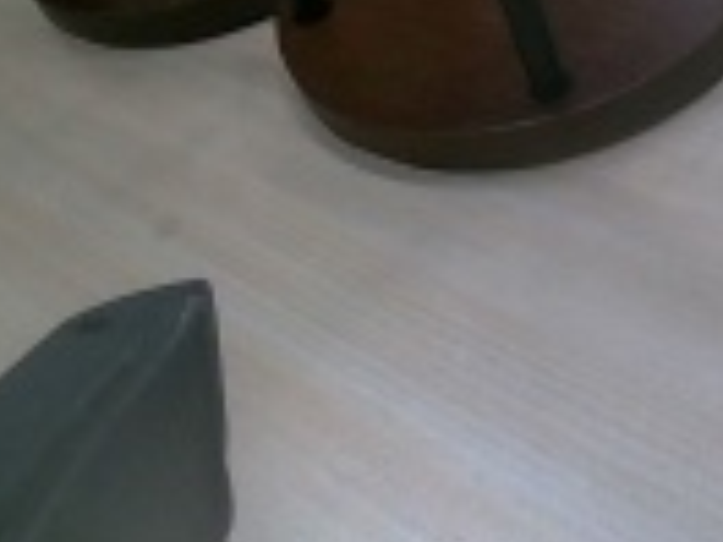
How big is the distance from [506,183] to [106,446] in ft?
0.483

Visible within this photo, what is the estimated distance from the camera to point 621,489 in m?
0.169

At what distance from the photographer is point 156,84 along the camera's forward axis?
0.279 metres

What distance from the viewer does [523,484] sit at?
0.577ft

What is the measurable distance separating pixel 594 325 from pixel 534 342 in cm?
1.0

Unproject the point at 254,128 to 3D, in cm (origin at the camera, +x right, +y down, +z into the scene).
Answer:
(-2.1, -3.0, 25.6)

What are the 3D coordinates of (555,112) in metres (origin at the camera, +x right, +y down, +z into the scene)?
(0.035, -0.028, 0.209)

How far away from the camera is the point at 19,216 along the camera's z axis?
0.869 ft

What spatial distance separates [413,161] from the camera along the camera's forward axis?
8.89 inches

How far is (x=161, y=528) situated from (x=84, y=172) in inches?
7.34

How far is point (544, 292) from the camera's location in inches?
7.80

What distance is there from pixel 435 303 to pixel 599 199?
0.112 feet

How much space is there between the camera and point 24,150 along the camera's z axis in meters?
0.279

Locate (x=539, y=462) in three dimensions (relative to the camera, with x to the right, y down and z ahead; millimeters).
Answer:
(27, 29, 177)

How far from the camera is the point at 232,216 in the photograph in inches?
9.45

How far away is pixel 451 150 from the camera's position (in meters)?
0.220
